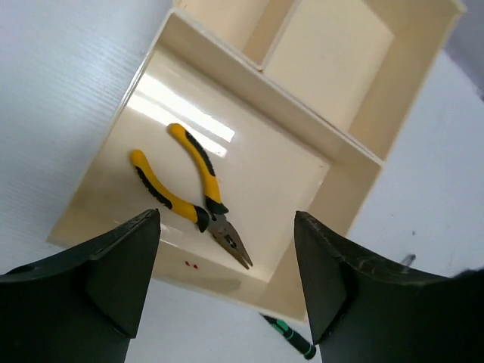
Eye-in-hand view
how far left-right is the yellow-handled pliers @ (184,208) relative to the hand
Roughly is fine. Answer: Left: 4 cm
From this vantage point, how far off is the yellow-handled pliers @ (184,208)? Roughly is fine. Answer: ~27 cm
